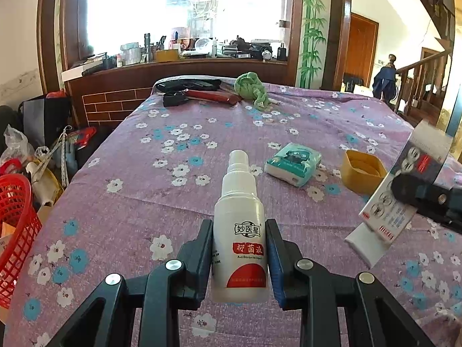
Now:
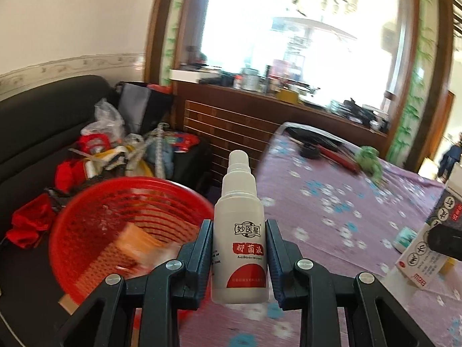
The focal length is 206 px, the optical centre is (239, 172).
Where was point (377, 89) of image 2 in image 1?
[269, 21]
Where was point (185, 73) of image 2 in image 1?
[72, 71]
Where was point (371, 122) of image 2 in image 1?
[263, 53]
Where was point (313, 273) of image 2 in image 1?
on the gripper
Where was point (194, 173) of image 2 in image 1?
hidden
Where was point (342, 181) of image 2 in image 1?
[207, 116]
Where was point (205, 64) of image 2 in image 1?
[92, 55]
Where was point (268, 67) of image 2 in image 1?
[148, 35]
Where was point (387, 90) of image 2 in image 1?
[281, 19]
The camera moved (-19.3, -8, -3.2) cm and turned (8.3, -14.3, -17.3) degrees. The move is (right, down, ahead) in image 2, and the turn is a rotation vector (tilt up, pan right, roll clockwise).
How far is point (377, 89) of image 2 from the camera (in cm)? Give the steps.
Match in image 1: (269, 21)
Lens distortion: too large to triangulate
Estimated depth ≈ 86.4 cm
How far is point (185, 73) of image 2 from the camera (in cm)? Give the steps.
Match in image 1: (72, 71)
Lens distortion: too large to triangulate
Estimated depth ≈ 99.2 cm
